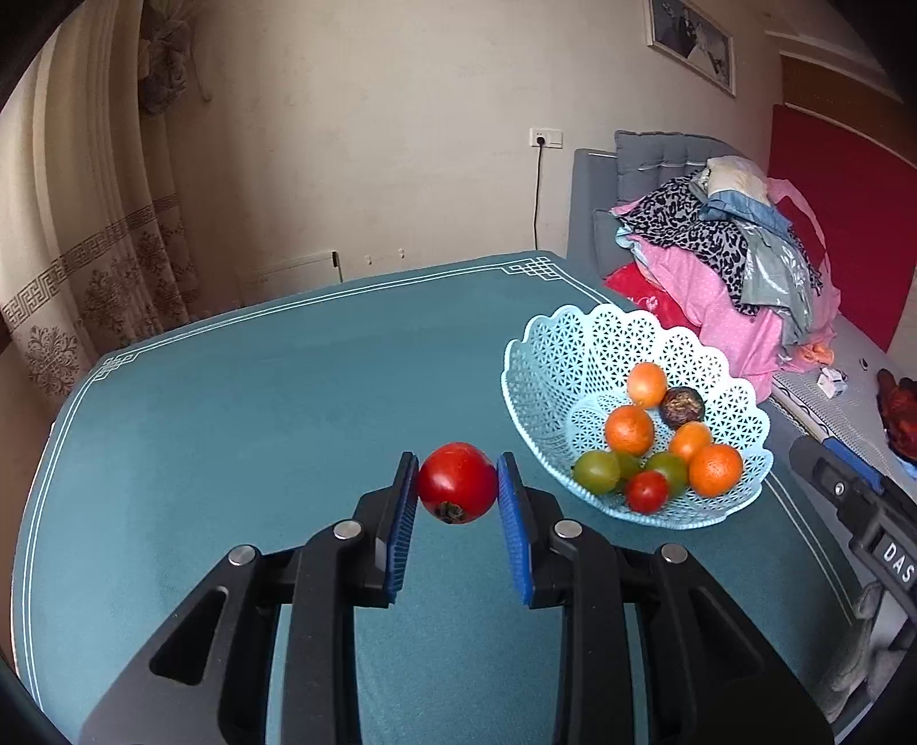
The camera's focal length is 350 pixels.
Making a collage where they overlap and the real depth order is kept, which of the orange fruit at column 629, row 428 or the red tomato at column 457, row 482 goes behind?
The orange fruit
If someone pokes the right side of the red tomato at column 457, row 482 from the camera's perspective, does it slide closer or farther with respect to the orange fruit at column 629, row 428?
Farther
Suppose a sound pulse were emitted from the camera. Which would it hit sooner, the orange fruit at column 629, row 428 or the red tomato at column 457, row 482?
The red tomato
If the orange fruit at column 629, row 428 and the red tomato at column 457, row 482 were both pushed leftward across the camera's view, which of the red tomato at column 457, row 482 or the orange fruit at column 629, row 428 would be in the lead?
The red tomato
